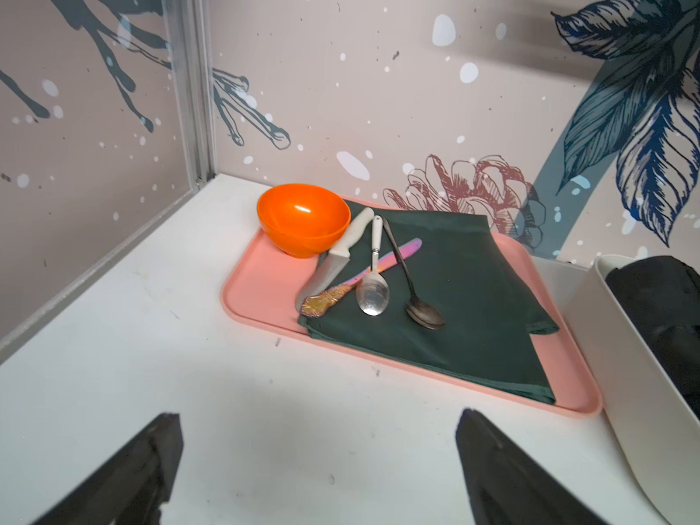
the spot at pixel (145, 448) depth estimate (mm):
73
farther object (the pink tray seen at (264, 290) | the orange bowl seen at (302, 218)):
orange bowl
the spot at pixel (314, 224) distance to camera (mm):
377
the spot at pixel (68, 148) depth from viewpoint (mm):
287
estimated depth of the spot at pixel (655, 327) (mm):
272
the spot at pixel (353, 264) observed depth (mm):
371
